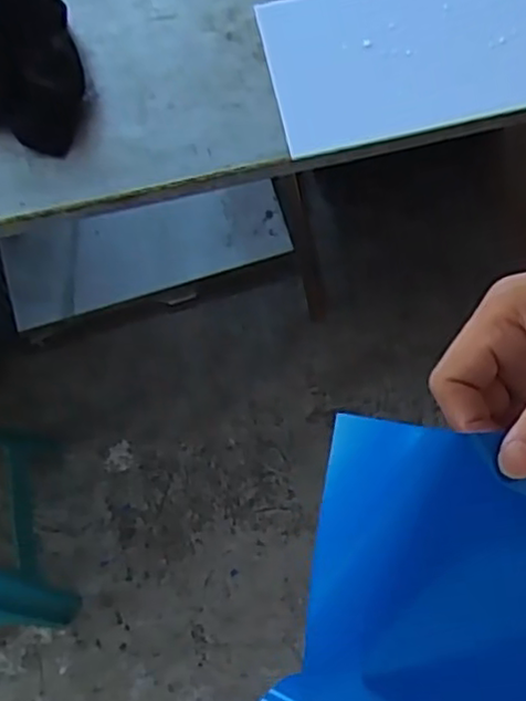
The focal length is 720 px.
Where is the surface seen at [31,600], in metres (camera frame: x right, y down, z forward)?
(-0.376, 0.422, 1.210)

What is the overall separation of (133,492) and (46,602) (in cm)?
28.2

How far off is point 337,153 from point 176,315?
2.732 ft

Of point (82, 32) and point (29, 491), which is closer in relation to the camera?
point (82, 32)

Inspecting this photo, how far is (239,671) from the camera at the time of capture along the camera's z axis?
4.169 feet

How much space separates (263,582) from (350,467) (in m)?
1.085

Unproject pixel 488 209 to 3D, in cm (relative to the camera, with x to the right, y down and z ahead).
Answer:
(46.3, -27.5, 146.6)

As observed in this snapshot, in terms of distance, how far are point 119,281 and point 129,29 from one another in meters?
0.752

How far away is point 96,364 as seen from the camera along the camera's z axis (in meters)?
1.554

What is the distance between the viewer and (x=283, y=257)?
1579 mm

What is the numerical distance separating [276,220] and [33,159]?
2.667ft

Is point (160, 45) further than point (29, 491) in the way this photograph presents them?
No

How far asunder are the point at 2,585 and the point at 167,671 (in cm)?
35.5

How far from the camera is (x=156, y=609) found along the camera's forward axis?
52.44 inches

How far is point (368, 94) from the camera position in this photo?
0.796 m

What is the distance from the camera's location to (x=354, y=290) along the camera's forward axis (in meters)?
1.587

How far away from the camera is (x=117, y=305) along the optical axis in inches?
62.96

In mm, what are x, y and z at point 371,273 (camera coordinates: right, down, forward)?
(242, -153, 1575)

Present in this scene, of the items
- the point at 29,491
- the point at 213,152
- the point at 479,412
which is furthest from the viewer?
the point at 29,491

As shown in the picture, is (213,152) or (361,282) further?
(361,282)

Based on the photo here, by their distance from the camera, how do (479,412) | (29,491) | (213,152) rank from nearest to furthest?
(479,412) → (213,152) → (29,491)

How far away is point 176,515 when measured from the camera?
1.422 metres

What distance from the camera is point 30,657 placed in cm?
134.0
